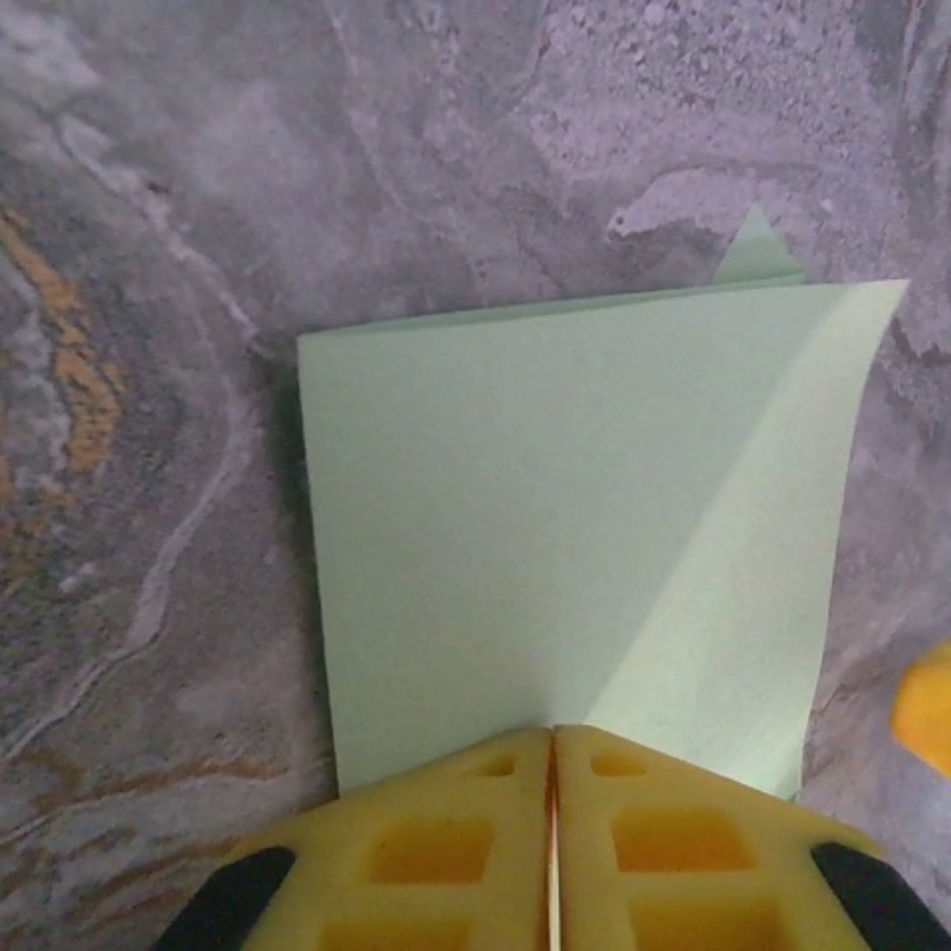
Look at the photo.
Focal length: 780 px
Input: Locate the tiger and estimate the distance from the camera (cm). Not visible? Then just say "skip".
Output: skip
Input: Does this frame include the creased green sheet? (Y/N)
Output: Y
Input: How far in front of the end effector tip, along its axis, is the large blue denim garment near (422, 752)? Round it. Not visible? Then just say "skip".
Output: skip
